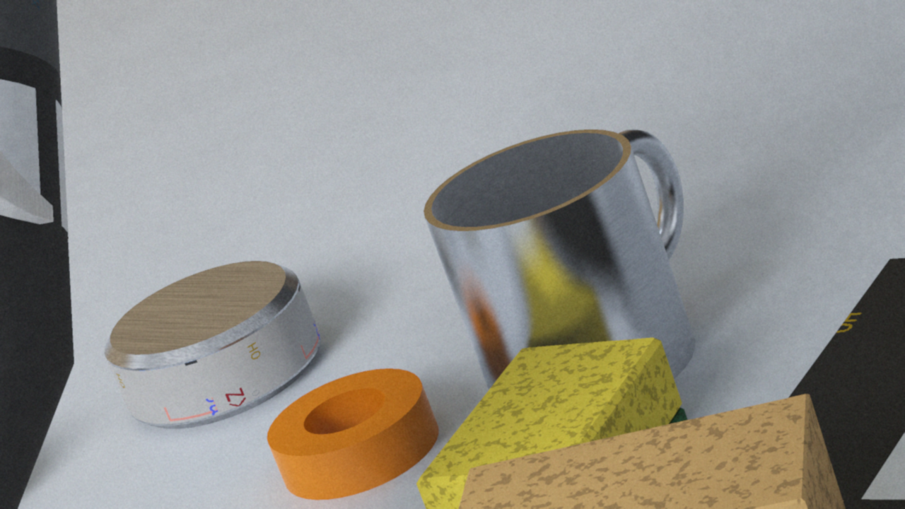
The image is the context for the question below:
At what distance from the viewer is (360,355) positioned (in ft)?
3.219

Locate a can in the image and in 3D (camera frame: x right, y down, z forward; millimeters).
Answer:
(213, 345), at (-95, 36, 955)

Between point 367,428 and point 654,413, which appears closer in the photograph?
point 654,413

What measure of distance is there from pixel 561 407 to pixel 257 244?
0.366 m

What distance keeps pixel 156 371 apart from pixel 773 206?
257mm

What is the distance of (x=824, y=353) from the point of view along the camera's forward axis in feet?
2.503

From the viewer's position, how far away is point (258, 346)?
96.1cm

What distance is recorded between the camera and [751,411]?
0.643 metres

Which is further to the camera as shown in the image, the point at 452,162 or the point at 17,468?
the point at 452,162

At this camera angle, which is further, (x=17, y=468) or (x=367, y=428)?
(x=367, y=428)

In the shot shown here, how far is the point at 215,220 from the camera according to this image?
1189 millimetres

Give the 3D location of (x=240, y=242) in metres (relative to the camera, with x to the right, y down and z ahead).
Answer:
(-0.101, -0.006, 1.148)

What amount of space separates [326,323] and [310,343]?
0.040 m

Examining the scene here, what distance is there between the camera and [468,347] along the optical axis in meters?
0.954

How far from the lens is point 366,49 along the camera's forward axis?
136.5 cm

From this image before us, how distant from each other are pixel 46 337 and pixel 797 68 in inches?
21.40

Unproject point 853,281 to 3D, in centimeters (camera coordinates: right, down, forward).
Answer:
(14.8, 1.0, 89.3)

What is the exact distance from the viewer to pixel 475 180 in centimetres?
90.0
